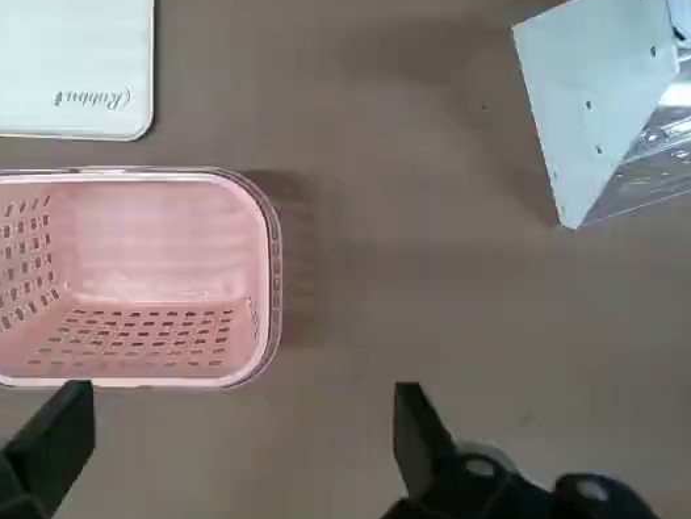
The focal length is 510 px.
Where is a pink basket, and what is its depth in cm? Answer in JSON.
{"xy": [112, 276], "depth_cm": 61.6}
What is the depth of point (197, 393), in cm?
64.4
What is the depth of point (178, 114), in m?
0.587
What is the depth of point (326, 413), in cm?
64.7
